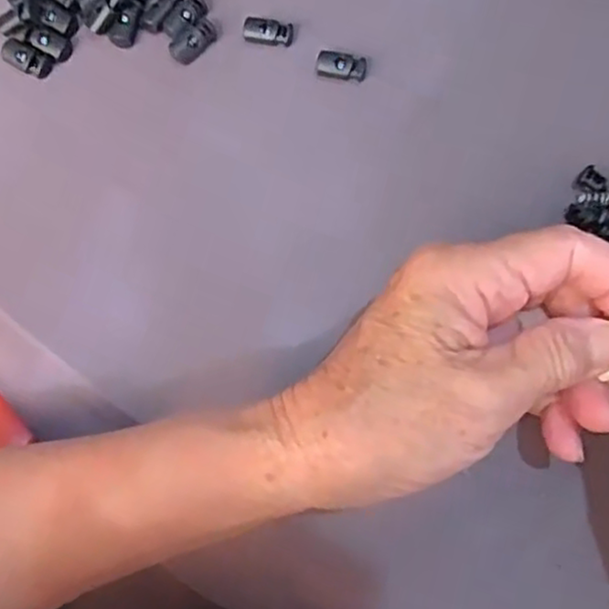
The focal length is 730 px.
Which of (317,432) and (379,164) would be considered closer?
(317,432)

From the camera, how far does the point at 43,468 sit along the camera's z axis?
0.774 feet

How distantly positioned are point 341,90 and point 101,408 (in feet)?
0.537

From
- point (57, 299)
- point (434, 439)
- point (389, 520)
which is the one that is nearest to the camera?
point (434, 439)

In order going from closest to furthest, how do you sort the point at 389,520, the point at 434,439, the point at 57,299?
the point at 434,439, the point at 389,520, the point at 57,299

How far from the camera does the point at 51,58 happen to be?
31.6 cm

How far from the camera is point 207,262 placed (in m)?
0.289

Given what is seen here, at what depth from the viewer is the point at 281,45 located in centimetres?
31.4

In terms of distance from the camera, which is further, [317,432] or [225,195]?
[225,195]

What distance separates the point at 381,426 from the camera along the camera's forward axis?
8.34 inches

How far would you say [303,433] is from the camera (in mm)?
219

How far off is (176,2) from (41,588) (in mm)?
240

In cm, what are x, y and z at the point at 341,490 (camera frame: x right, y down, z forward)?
(1.1, 5.6, 21.9)

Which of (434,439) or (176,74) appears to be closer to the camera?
(434,439)

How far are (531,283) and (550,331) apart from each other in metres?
0.016

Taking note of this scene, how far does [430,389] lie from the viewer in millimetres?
213

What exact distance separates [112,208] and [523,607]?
0.722 ft

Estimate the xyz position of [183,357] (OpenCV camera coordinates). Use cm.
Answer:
(-4.7, 2.0, 28.2)

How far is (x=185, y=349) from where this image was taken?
0.282 metres

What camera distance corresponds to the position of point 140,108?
1.020ft

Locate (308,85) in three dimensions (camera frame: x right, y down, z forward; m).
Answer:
(0.002, -0.093, 0.308)

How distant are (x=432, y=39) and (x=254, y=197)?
10.3 cm

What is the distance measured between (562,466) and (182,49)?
0.229m
